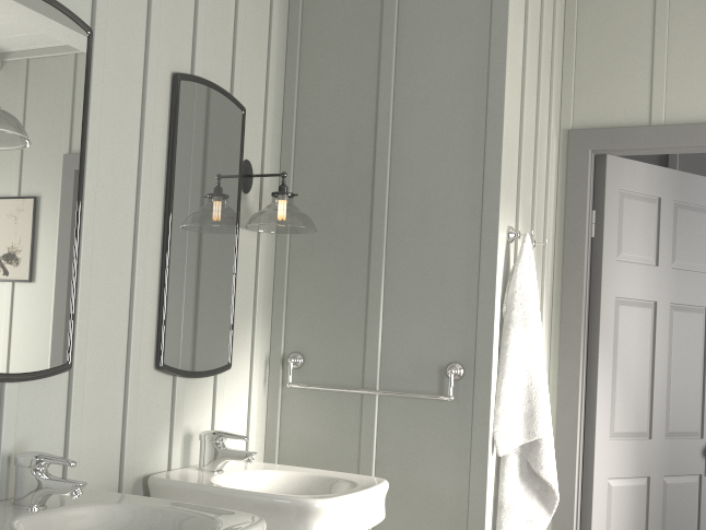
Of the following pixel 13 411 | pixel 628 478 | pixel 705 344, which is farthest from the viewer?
pixel 705 344

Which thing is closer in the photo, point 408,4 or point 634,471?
point 408,4

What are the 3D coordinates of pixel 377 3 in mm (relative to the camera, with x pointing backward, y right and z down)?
(-3296, 78, -871)

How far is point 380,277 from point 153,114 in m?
0.98

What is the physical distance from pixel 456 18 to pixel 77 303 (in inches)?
63.5

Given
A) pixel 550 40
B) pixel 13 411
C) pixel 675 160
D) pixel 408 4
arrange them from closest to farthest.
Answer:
pixel 13 411 → pixel 408 4 → pixel 550 40 → pixel 675 160

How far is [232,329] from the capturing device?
300cm

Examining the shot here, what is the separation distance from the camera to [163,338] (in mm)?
2623

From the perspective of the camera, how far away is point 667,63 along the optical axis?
13.0 feet

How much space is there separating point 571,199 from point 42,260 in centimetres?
245

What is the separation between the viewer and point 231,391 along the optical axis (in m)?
3.05

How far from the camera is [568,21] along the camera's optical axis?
13.4 feet

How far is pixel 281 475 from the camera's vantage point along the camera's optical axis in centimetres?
289

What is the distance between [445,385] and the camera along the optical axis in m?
3.09

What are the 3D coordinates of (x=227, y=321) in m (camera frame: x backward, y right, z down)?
(-2.98, -0.39, 0.18)

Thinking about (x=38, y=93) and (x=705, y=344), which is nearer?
(x=38, y=93)

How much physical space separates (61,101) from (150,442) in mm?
968

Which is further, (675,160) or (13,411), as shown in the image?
(675,160)

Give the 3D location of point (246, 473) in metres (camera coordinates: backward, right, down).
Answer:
(-2.84, -0.32, 0.62)

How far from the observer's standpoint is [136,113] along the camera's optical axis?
2522 millimetres

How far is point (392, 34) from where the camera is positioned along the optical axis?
325cm

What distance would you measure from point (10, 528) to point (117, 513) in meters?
0.36

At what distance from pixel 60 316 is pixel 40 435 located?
0.92ft
